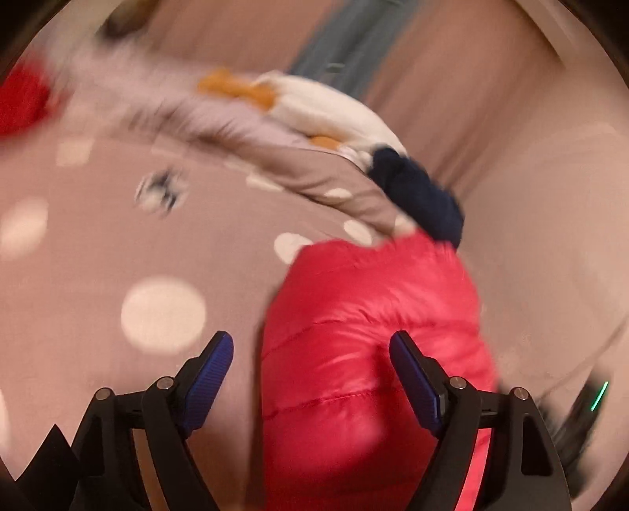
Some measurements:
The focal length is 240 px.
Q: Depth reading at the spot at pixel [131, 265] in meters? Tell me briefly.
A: The camera is 0.163 metres from the spot at pixel [131, 265].
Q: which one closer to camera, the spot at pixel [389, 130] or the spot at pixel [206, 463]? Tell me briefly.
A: It's the spot at pixel [206, 463].
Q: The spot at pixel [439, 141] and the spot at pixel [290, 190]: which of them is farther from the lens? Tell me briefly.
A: That's the spot at pixel [439, 141].
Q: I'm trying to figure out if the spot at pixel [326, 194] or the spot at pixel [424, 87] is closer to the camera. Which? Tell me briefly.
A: The spot at pixel [326, 194] is closer.
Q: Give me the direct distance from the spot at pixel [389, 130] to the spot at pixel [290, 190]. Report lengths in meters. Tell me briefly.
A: About 0.435 metres, straight-line.
